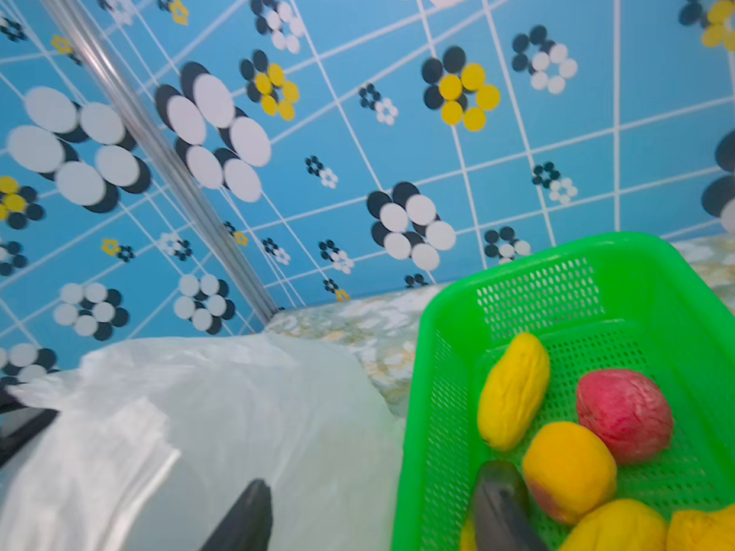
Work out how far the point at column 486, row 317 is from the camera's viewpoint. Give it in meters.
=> About 0.509 meters.
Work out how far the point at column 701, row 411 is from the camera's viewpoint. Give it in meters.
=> About 0.335 meters.
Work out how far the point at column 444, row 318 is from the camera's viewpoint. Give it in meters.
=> About 0.497 meters.
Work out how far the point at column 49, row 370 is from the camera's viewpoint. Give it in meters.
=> About 0.675 meters.
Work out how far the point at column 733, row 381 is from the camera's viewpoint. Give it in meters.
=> About 0.281 meters.
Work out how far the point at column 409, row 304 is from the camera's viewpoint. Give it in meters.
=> About 0.714 meters.
